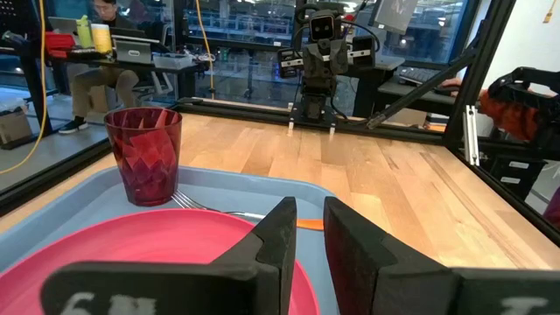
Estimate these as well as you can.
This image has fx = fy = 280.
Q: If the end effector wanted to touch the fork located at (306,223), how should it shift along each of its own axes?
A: Right: 2.0 cm / down: 14.6 cm / forward: 22.0 cm.
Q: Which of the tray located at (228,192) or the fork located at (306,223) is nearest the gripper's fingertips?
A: The fork.
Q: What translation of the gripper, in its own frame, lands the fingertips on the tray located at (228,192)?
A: Left: 9.1 cm / down: 13.2 cm / forward: 28.2 cm.
